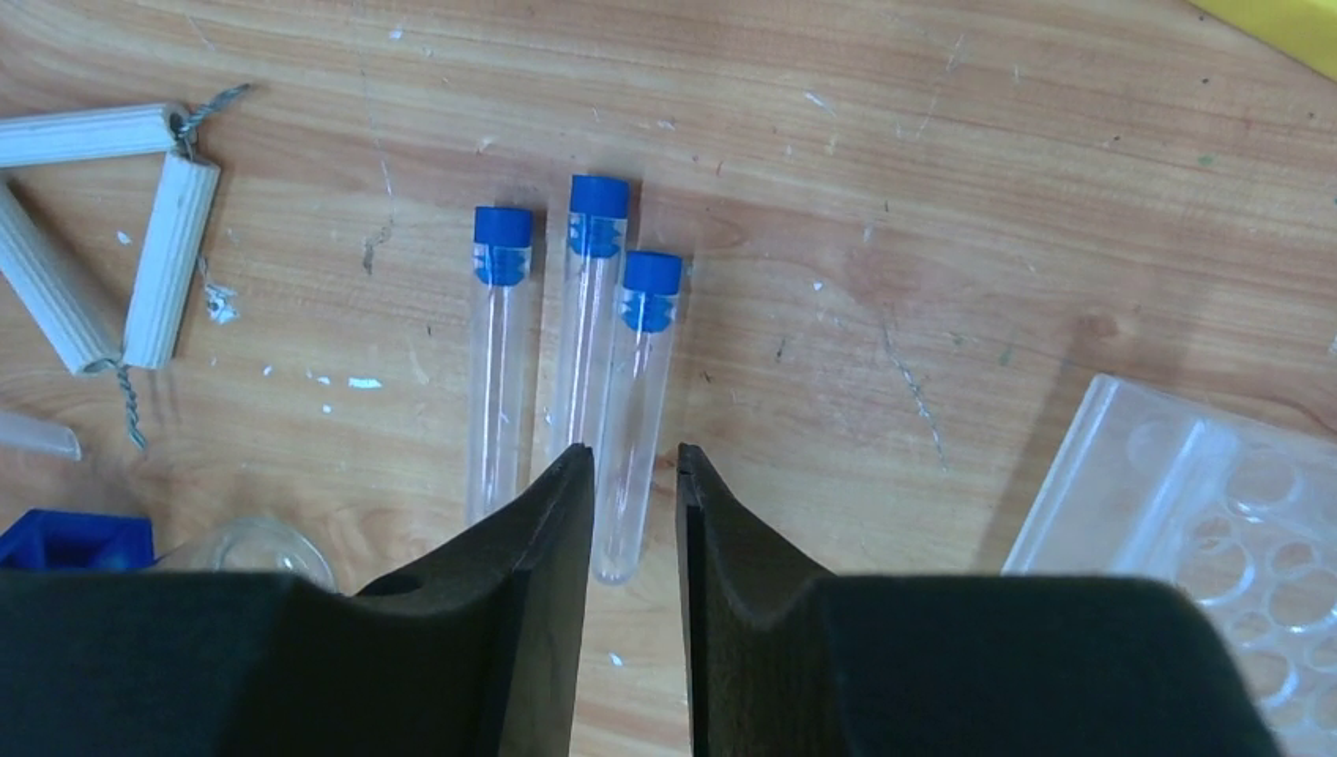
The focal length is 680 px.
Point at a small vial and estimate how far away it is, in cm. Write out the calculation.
Location: (647, 292)
Edge pixels: (606, 414), (660, 421)
Apparent span = √((660 − 606)² + (421 − 414)²) = 54 px
Real span ≈ 1.3 cm
Distance = focal length × real span ÷ apparent span = 680 × 1.3 ÷ 54 = 16.4 cm
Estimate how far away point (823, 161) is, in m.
0.15
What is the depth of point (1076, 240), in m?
0.15
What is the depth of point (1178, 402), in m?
0.15
